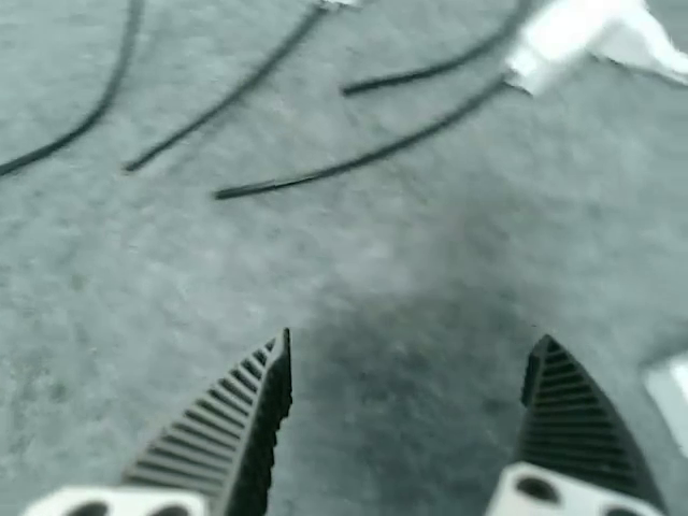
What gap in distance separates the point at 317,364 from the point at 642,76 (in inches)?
6.16

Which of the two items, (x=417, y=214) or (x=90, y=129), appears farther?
(x=90, y=129)

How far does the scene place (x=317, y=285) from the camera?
0.16 m

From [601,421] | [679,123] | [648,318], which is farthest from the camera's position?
[679,123]

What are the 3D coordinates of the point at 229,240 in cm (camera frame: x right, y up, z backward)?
(-3.9, 0.7, -17.0)

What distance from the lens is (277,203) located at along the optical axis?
17.4 cm

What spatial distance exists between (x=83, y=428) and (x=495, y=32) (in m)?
0.20

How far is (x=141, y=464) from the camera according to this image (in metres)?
0.08

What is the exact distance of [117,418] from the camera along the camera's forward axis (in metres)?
0.15

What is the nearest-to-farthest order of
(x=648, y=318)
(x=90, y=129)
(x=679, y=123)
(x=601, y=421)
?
(x=601, y=421) < (x=648, y=318) < (x=679, y=123) < (x=90, y=129)

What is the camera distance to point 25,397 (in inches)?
6.25

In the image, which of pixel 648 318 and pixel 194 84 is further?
pixel 194 84

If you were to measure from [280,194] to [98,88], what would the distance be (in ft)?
0.31

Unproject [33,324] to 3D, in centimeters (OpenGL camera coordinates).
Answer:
(-10.6, -2.2, -16.7)

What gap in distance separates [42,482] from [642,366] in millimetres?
185

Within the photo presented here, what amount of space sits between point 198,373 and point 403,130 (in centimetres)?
11.1

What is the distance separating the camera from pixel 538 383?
10.4cm

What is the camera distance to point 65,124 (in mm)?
195

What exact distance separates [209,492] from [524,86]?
17.0 centimetres

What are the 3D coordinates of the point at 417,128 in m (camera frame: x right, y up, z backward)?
(0.028, 0.049, -0.179)

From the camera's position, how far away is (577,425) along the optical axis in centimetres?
9.0

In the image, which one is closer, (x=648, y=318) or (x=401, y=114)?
(x=648, y=318)

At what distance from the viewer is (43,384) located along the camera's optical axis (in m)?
0.16
